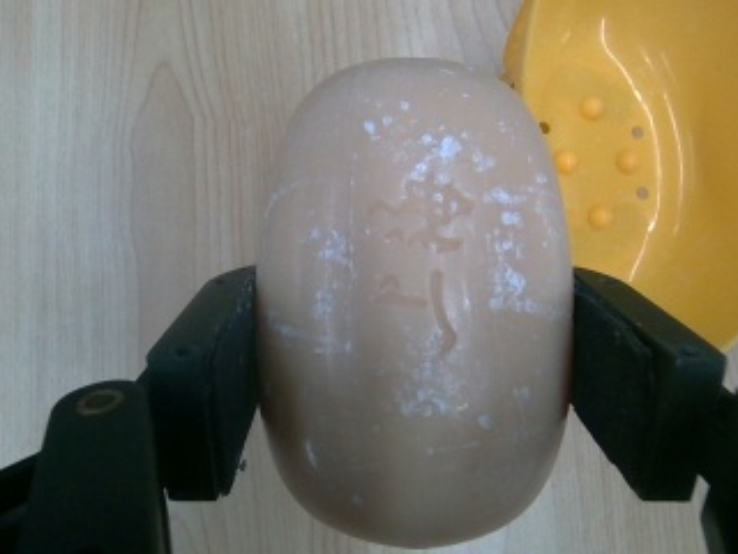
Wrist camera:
the yellow dish at [679, 148] depth value:
15.6 cm.
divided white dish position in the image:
Divided white dish not visible.
the point at [520, 225] z-depth:
7.8 cm.
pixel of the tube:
Tube not visible.
the point at [704, 308] distance from viewpoint:
13.8 cm.
pinkish soap bar pixel:
[413, 301]
